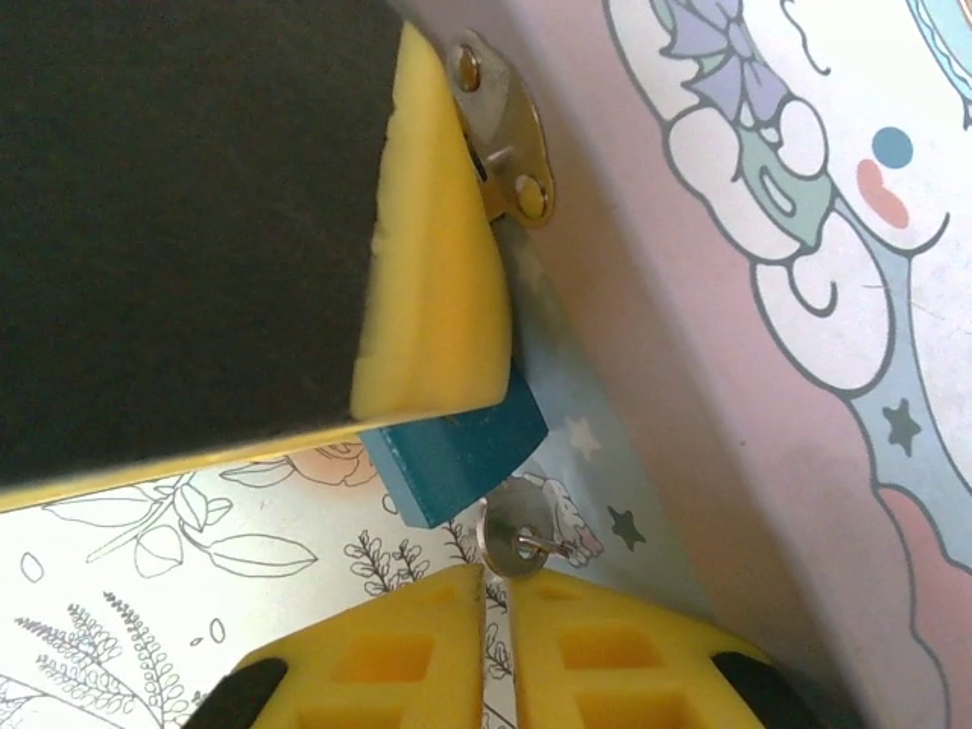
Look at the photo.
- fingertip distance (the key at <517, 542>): 0.012 meters
